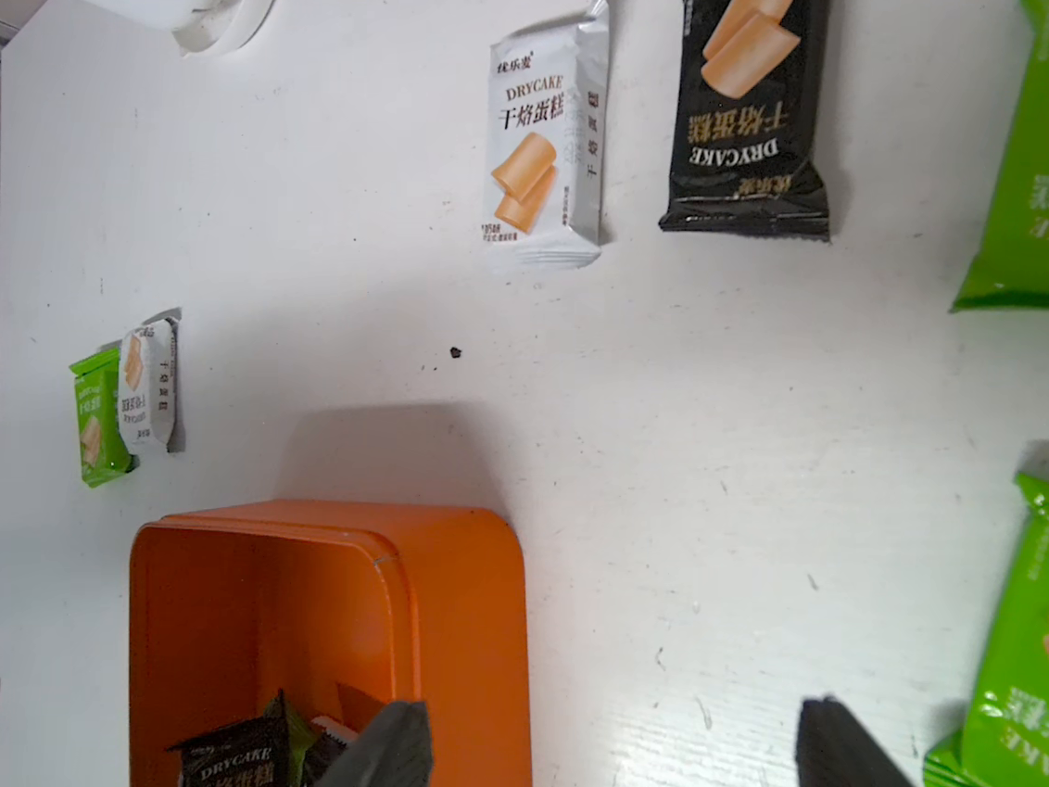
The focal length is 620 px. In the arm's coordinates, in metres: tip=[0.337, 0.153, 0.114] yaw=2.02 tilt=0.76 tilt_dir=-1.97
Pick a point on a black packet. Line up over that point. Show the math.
Black packet: at (749, 186)
Where the gripper would land: (797, 588)
Offset right in the image: about -0.007 m
Offset up in the image: about 0.108 m
Image right, in the arm's axes = (cos(yaw), sin(yaw)) = (cos(2.02), sin(2.02)) = (-0.434, 0.901)
Image up, in the arm's axes = (-sin(yaw), cos(yaw)) = (-0.901, -0.434)
Move = offset right * image right + offset up * image up = -0.007 * (-0.434, 0.901) + 0.108 * (-0.901, -0.434) = (-0.094, -0.053) m
Goal = tip + move = (0.337, 0.153) + (-0.094, -0.053) = (0.243, 0.100) m
Length of the move = sqrt((-0.094)^2 + (-0.053)^2) = 0.108 m
Lined up before the move (within 0.02 m)? 0.108 >= 0.02, so no
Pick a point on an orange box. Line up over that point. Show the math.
Orange box: at (347, 603)
Where the gripper would land: (797, 588)
Offset right in the image: about -0.207 m
Offset up in the image: about -0.033 m
Image right, in the arm's axes = (cos(yaw), sin(yaw)) = (cos(2.02), sin(2.02)) = (-0.434, 0.901)
Image up, in the arm's axes = (-sin(yaw), cos(yaw)) = (-0.901, -0.434)
Move = offset right * image right + offset up * image up = -0.207 * (-0.434, 0.901) + (-0.033) * (-0.901, -0.434) = (0.120, -0.172) m
Goal = tip + move = (0.337, 0.153) + (0.120, -0.172) = (0.457, -0.019) m
Length of the move = sqrt(0.120^2 + (-0.172)^2) = 0.210 m
Lined up before the move (within 0.02 m)? 0.210 >= 0.02, so no
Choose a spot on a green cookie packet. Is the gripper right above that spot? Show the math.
Green cookie packet: at (107, 461)
Where the gripper would land: (797, 588)
Offset right in the image: about -0.439 m
Offset up in the image: about 0.020 m
Image right, in the arm's axes = (cos(yaw), sin(yaw)) = (cos(2.02), sin(2.02)) = (-0.434, 0.901)
Image up, in the arm's axes = (-sin(yaw), cos(yaw)) = (-0.901, -0.434)
Move = offset right * image right + offset up * image up = -0.439 * (-0.434, 0.901) + 0.020 * (-0.901, -0.434) = (0.173, -0.404) m
Goal = tip + move = (0.337, 0.153) + (0.173, -0.404) = (0.510, -0.251) m
Length of the move = sqrt(0.173^2 + (-0.404)^2) = 0.439 m
Lined up (within 0.02 m)? 0.439 >= 0.02, so no
